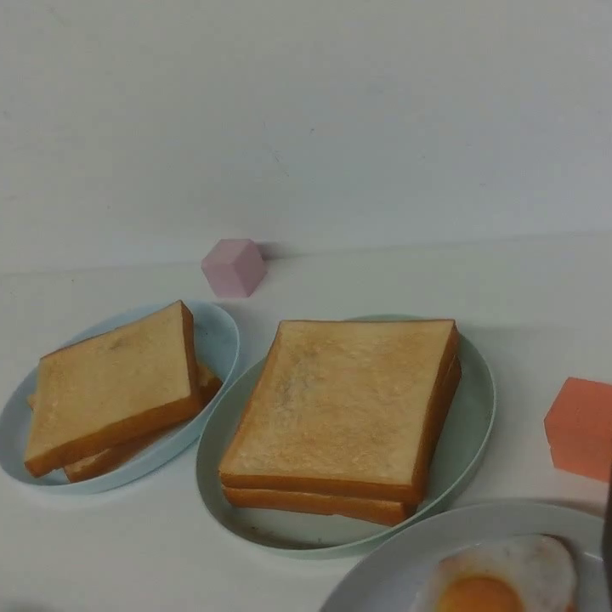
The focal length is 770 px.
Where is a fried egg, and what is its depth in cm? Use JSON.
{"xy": [511, 575], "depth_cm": 35.8}
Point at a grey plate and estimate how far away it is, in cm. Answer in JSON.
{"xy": [379, 585], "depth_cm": 37.7}
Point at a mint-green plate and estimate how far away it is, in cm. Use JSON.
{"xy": [303, 536], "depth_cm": 42.3}
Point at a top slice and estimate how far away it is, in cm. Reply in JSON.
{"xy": [337, 426], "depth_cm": 42.4}
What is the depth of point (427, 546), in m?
0.38
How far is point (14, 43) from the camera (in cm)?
61.5
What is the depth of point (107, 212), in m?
0.71
